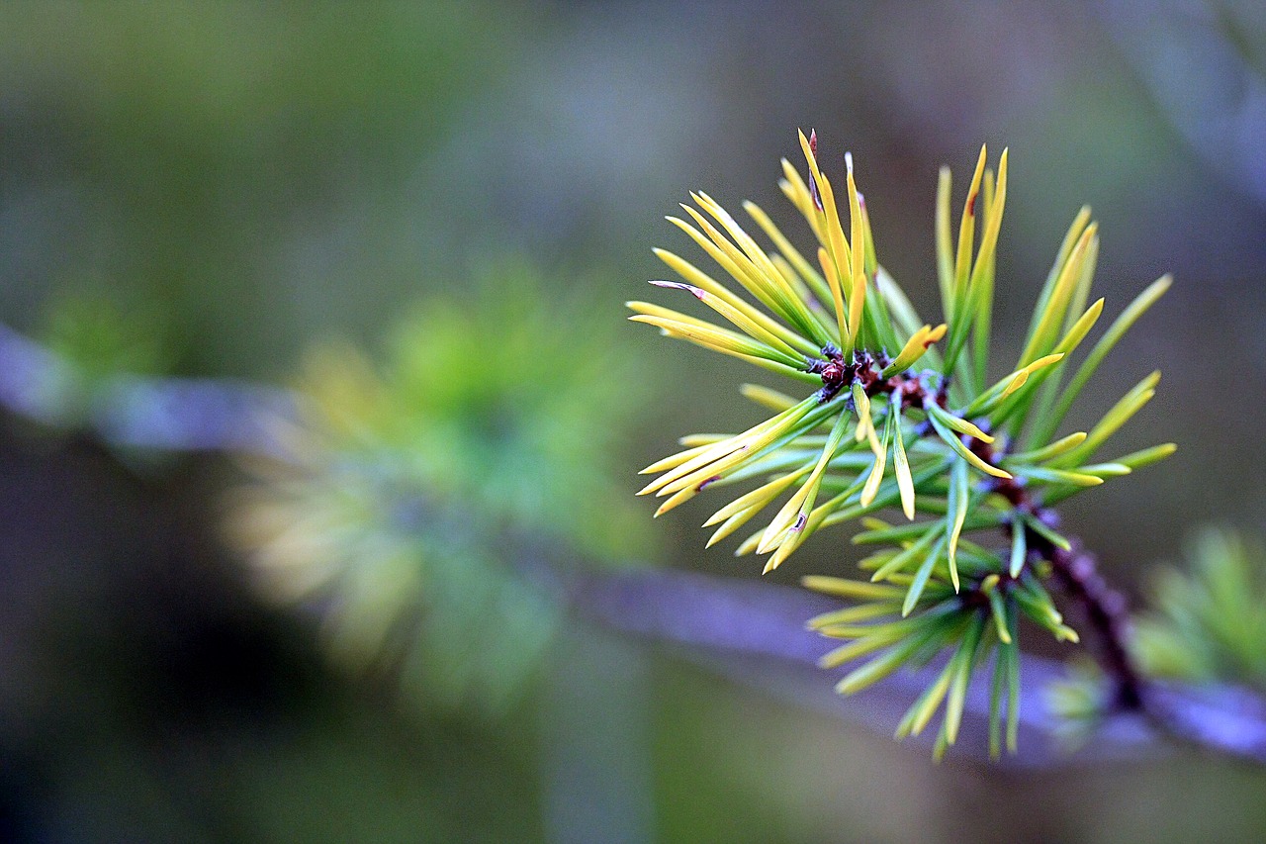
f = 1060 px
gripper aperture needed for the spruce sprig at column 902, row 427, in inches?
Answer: Roughly 3.0in.
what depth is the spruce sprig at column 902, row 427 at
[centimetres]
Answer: Roughly 14.6cm.
